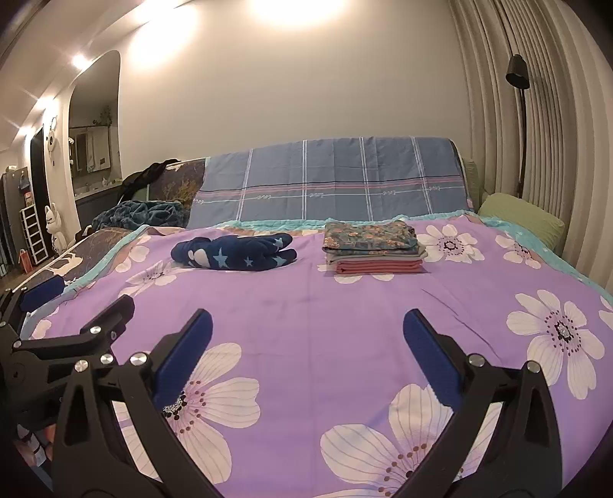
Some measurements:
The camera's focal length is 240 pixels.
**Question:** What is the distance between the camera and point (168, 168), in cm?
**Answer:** 128.3

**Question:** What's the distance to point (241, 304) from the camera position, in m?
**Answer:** 0.427

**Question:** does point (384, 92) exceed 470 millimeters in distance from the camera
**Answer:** Yes.

